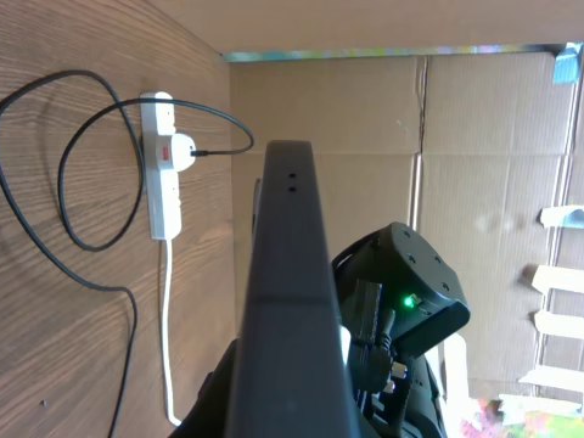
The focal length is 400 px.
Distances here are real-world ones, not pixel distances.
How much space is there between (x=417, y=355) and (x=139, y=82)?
0.468 m

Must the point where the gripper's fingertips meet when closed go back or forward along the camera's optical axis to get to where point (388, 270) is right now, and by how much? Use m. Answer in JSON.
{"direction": "forward", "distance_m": 0.128}

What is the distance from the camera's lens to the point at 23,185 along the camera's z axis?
322 millimetres

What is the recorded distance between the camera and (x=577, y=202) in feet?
2.962

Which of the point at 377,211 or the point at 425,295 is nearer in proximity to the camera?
the point at 425,295

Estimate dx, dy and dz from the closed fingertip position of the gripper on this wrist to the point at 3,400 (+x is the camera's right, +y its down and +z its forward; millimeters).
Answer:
(-230, 116, 211)

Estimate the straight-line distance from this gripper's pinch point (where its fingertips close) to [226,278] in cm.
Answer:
87.4

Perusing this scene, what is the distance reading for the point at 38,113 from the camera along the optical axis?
0.336 m

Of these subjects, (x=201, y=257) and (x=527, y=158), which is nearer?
(x=201, y=257)

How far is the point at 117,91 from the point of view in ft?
1.512

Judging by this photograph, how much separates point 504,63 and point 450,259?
444mm

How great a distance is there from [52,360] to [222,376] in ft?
1.240

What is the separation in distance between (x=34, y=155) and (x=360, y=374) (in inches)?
13.15

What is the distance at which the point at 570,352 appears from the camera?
0.972m

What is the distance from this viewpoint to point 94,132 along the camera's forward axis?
1.378ft

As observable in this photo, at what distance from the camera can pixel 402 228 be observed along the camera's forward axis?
0.859 feet

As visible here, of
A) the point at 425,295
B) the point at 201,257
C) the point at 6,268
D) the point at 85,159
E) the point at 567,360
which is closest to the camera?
the point at 425,295

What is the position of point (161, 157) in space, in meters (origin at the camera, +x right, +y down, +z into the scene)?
(-0.175, -0.082, 0.517)

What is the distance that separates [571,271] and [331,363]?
107.7 centimetres

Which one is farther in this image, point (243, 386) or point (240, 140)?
point (240, 140)

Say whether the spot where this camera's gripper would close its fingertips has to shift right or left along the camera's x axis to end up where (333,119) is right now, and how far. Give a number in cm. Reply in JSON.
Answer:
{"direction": "right", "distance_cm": 10.4}

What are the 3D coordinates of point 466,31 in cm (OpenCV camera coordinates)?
(31.1, -33.7, 72.9)

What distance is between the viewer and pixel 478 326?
988 mm

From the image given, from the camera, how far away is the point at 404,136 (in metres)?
0.924

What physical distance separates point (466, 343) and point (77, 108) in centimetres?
98.4

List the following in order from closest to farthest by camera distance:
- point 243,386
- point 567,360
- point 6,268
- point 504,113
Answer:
point 243,386
point 6,268
point 504,113
point 567,360

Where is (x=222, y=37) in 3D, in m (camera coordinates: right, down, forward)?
(-0.134, -0.345, 0.741)
